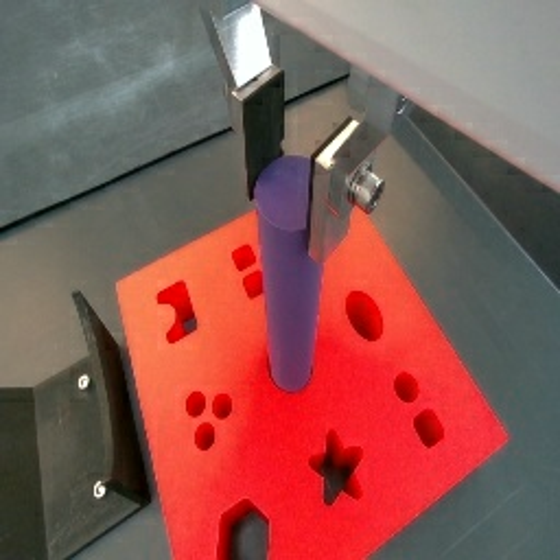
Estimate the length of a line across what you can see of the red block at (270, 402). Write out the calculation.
Actual span ≈ 22.4 cm
Endpoints: (153, 466), (429, 318)
Span in the image = √((429 − 153)² + (466 − 318)²) = 313 px
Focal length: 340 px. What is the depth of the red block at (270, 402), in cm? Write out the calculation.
Depth = focal length × actual span ÷ span in the image = 340 × 22.4 ÷ 313 = 24.3 cm
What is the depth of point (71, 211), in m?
0.40
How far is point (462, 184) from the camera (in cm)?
40.1
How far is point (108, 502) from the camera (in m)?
0.27
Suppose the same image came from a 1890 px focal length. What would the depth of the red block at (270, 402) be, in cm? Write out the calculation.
Depth = focal length × actual span ÷ span in the image = 1890 × 22.4 ÷ 313 = 135.3 cm
